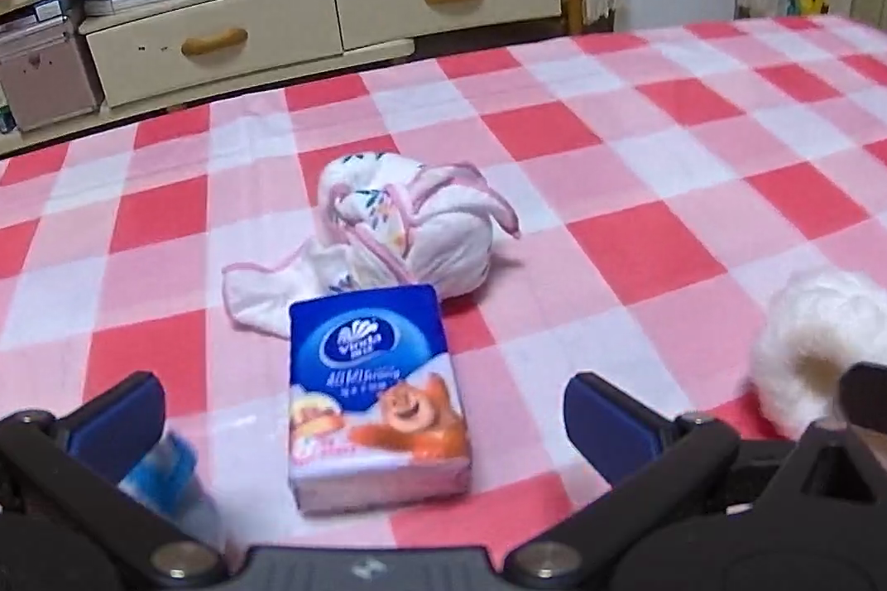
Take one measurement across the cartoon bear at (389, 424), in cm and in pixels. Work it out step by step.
True span ≈ 2.9 cm
Edges: (348, 431), (457, 413)
Span in the image = √((457 − 348)² + (431 − 413)²) = 110 px
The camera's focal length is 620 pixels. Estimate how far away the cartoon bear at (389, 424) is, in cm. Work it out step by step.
Distance from the camera = focal length × true span ÷ span in the image = 620 × 2.9 ÷ 110 = 16.3 cm
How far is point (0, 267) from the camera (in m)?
0.279
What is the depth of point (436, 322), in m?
0.183
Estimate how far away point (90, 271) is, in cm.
26.7
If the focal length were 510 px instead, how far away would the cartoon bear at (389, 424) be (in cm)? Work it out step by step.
Distance from the camera = focal length × true span ÷ span in the image = 510 × 2.9 ÷ 110 = 13.4 cm
